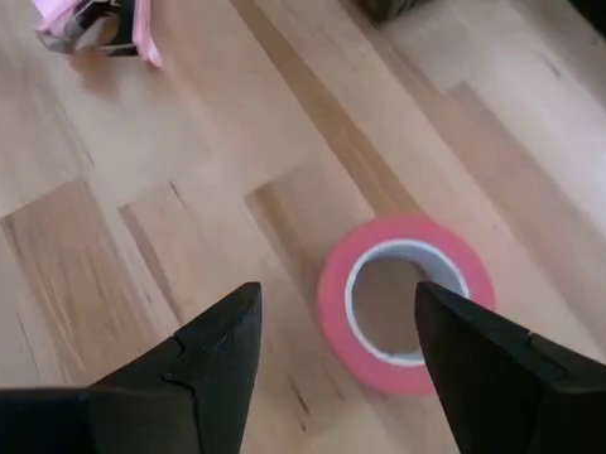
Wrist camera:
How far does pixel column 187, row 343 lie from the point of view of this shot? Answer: 2.8 inches.
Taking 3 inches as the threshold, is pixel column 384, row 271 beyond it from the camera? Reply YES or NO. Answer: YES.
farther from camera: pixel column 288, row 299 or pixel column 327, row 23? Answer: Pixel column 327, row 23.
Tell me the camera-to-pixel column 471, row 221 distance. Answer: 6.9 inches.
